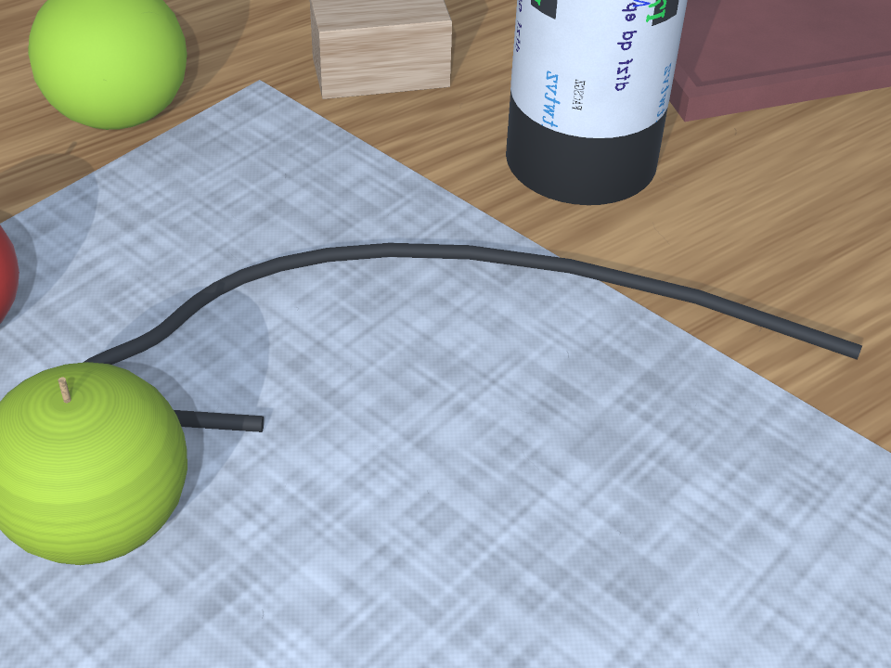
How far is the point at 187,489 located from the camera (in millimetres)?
499

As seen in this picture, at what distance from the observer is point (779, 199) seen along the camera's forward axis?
634mm

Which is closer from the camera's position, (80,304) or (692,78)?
(80,304)

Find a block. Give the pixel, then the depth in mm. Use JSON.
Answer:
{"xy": [380, 45], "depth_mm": 664}

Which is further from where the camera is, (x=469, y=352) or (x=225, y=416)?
(x=469, y=352)

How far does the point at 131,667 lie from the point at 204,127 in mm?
307

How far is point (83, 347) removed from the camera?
55.0cm

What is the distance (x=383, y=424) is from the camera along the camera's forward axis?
0.525 m

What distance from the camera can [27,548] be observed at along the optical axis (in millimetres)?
448

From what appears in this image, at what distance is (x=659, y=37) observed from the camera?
0.568m

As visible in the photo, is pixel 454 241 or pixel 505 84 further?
pixel 505 84

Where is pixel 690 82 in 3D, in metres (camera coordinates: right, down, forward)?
(0.127, -0.131, 0.675)

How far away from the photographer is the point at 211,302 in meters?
0.571

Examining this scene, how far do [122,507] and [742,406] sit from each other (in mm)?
253

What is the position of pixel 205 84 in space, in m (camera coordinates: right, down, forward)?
(-0.127, -0.132, 0.687)

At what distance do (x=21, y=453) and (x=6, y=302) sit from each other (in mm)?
120

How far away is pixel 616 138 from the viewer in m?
0.600

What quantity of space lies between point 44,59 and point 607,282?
28.5 centimetres
